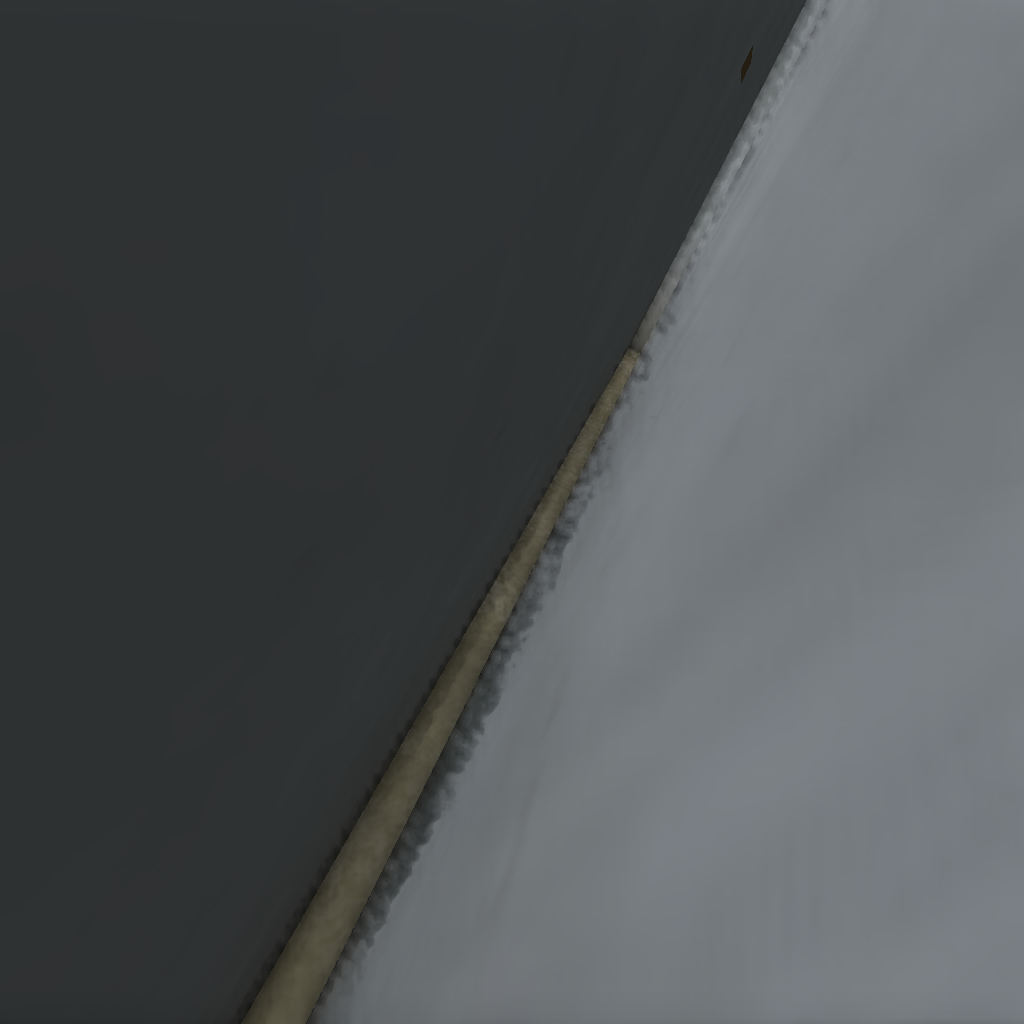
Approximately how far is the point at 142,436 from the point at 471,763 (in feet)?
1.21

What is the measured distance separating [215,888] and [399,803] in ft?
3.38

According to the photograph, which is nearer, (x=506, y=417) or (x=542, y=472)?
(x=506, y=417)

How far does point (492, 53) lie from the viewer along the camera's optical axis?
0.12m

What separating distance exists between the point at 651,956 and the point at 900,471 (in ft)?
0.22

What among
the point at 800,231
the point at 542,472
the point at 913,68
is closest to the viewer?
the point at 913,68

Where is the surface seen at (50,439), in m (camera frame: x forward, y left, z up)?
(0.065, 0.062, 0.010)

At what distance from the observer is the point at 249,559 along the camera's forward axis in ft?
0.41

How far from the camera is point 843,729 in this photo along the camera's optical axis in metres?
0.05

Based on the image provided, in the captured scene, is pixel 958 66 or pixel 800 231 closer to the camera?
pixel 958 66

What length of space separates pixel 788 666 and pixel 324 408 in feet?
0.37

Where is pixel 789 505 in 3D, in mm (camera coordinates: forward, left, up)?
(84, -48, 1)

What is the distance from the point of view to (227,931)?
0.34m

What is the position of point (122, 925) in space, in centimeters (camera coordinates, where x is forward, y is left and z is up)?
(16.5, 13.3, -14.1)

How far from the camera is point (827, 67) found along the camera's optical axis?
46.7 cm

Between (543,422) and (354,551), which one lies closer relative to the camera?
(354,551)

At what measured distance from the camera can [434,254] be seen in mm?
138

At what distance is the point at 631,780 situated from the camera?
8.9 centimetres

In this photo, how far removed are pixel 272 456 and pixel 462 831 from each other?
22.7 cm

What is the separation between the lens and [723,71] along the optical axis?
58.4 cm

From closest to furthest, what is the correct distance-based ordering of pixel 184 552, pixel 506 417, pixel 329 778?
pixel 184 552 < pixel 506 417 < pixel 329 778

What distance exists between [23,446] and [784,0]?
149.1 cm

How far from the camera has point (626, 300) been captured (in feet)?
3.14
